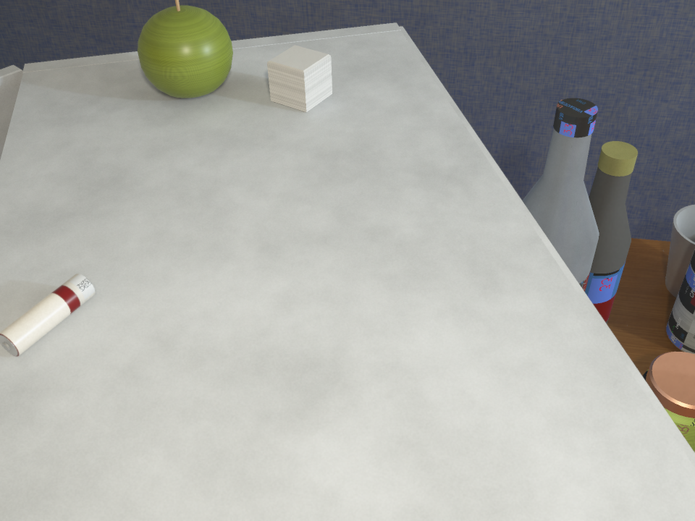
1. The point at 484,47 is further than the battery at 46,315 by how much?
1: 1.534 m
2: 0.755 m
2
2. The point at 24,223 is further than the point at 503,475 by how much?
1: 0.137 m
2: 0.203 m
1
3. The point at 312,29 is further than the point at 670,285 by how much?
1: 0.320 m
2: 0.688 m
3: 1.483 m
1
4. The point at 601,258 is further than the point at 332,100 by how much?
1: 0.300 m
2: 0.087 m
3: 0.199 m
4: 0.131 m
4
